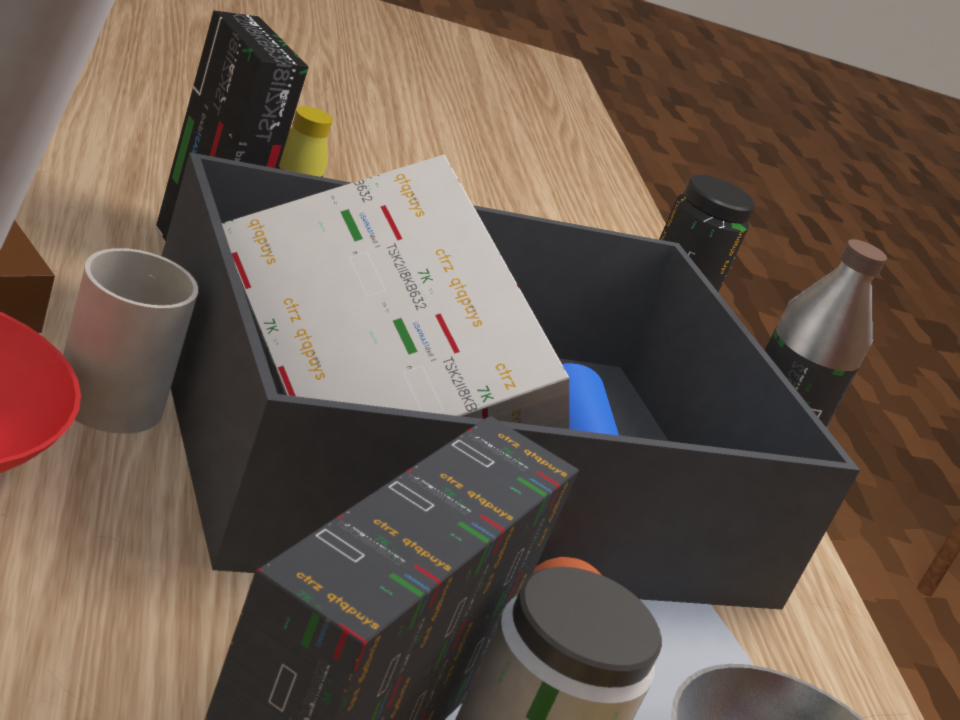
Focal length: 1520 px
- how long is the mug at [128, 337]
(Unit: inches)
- 4.6 in
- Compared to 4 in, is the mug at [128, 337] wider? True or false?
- False
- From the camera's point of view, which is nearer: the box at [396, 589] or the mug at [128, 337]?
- The box
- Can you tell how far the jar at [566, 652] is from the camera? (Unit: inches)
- 28.8 in
